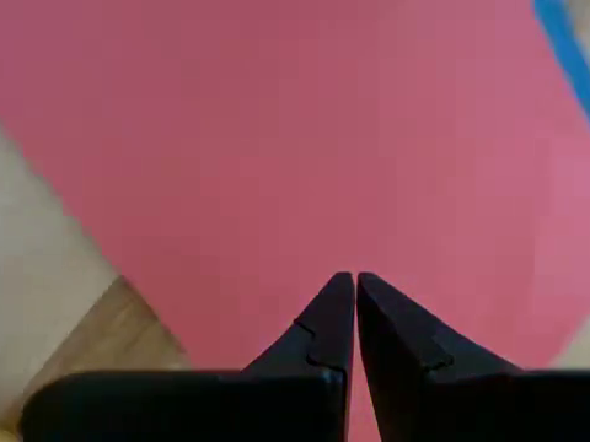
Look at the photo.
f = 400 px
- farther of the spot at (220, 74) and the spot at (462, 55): the spot at (462, 55)
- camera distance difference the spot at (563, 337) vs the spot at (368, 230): 3.7 cm
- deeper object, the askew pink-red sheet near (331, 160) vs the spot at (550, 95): the spot at (550, 95)
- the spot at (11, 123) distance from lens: 12.4 cm
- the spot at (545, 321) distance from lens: 19.6 cm
